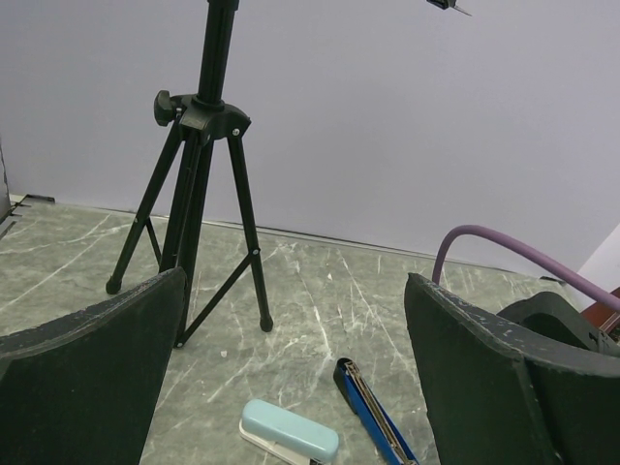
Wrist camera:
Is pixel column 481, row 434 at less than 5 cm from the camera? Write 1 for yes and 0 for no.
0
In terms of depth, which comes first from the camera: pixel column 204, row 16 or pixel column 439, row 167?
pixel column 204, row 16
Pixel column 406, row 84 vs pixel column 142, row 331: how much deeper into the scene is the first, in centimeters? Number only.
51.0
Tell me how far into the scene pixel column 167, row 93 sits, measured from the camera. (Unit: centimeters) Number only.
29.0
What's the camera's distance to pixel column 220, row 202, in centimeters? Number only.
70.9
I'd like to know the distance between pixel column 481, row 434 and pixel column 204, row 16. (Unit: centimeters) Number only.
59.4
